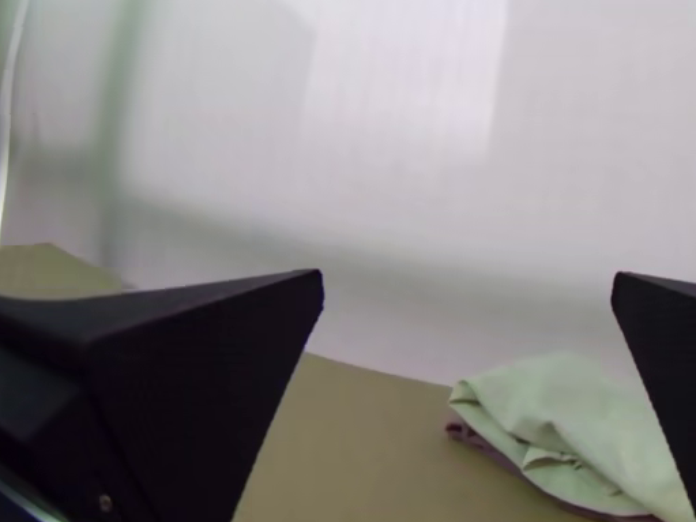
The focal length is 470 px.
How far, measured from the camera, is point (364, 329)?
68.4 centimetres

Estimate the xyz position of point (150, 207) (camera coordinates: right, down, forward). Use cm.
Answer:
(-37.1, -7.9, 81.4)

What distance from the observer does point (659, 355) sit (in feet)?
0.245

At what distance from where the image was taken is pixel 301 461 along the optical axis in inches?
15.79

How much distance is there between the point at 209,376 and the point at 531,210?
0.578 metres

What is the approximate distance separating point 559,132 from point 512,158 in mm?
72

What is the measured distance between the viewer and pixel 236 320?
3.16 inches

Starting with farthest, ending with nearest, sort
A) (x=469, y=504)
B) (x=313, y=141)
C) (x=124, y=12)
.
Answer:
(x=124, y=12)
(x=313, y=141)
(x=469, y=504)

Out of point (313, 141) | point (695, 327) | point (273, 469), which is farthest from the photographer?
point (313, 141)

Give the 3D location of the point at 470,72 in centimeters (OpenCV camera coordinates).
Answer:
(16.2, -25.6, 58.5)

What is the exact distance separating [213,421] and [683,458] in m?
0.084

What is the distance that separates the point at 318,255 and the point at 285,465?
0.361 metres

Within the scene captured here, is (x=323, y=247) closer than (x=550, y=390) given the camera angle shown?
No

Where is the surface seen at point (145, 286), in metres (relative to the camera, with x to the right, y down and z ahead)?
(-0.391, 0.065, 0.840)

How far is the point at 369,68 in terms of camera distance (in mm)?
635

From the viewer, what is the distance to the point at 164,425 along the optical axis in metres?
0.065

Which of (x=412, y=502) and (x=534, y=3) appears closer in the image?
(x=412, y=502)

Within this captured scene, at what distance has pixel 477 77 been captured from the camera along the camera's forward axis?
58.3 cm

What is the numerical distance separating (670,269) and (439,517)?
45.2 centimetres

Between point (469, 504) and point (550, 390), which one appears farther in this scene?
point (550, 390)

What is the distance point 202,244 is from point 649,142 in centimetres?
70.9

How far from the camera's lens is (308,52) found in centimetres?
66.6

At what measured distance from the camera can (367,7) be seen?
2.049 ft
